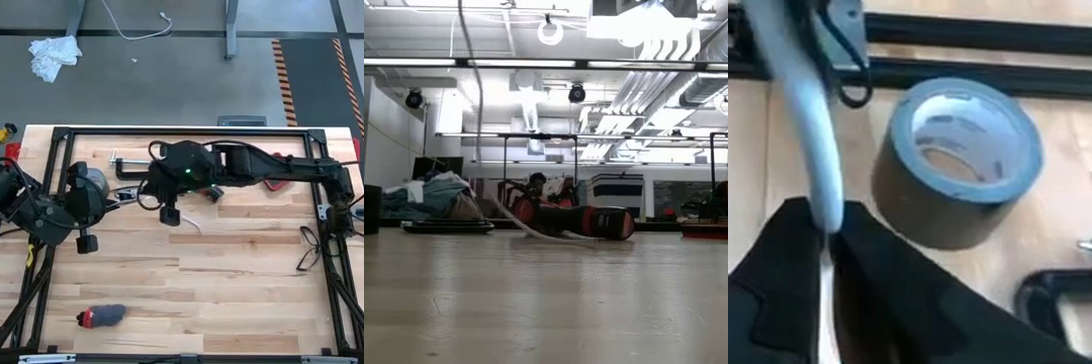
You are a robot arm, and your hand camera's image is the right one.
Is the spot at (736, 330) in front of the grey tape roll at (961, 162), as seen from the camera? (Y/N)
Y.

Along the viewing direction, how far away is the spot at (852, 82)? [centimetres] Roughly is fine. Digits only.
53

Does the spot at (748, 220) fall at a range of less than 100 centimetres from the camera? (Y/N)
Y.

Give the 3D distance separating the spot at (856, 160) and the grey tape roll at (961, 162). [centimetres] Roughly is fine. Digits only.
8

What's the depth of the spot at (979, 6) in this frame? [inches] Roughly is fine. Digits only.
25

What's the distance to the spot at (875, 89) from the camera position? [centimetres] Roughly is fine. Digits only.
55

